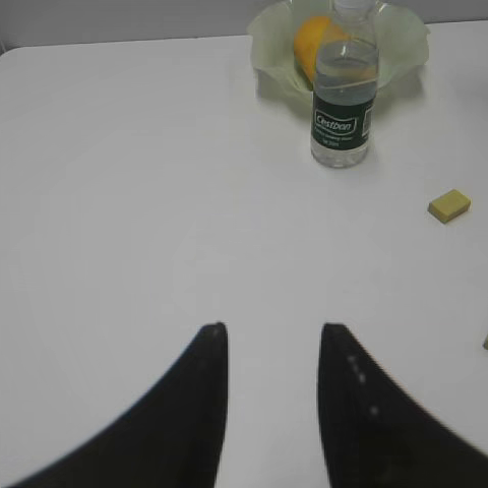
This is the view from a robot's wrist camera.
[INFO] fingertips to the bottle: 14.2 inches.
